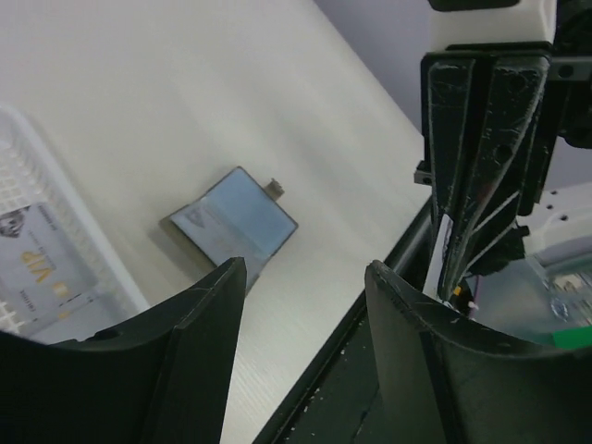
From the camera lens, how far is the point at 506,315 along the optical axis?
2.044 ft

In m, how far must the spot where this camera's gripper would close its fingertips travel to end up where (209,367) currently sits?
0.061

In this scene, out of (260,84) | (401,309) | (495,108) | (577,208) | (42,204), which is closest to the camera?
(401,309)

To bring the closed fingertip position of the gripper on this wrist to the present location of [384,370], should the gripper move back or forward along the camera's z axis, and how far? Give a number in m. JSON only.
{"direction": "back", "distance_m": 0.039}

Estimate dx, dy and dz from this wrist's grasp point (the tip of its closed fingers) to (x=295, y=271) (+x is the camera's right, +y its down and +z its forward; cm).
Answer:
(-0.7, 3.8, 27.5)

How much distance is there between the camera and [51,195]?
30.8 centimetres

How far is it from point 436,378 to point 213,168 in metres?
0.385

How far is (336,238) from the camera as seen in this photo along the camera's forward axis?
0.481m

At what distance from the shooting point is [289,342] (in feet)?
1.258

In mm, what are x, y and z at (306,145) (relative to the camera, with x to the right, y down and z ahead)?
(9, -111, 523)

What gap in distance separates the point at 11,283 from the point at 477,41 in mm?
349

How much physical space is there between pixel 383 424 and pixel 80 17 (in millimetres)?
570

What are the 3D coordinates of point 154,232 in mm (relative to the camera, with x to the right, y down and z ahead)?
(-142, 10, 351)

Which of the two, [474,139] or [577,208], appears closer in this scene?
[474,139]

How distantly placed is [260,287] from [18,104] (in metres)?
0.288

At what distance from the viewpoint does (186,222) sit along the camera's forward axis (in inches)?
13.26

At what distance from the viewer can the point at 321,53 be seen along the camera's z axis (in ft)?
2.126

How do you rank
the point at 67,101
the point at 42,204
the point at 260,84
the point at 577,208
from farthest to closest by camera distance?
1. the point at 260,84
2. the point at 577,208
3. the point at 67,101
4. the point at 42,204

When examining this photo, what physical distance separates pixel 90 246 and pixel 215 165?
17.3 cm

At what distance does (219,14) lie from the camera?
539mm

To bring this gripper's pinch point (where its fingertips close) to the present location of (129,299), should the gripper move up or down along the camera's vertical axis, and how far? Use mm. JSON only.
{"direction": "down", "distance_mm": 41}

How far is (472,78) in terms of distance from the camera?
180 mm

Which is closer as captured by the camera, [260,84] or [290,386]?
[290,386]

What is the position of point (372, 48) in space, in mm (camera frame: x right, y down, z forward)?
(148, -360, 743)

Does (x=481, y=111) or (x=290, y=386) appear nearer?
(x=481, y=111)

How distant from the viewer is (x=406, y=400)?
86mm

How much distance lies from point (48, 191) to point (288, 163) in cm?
27.4
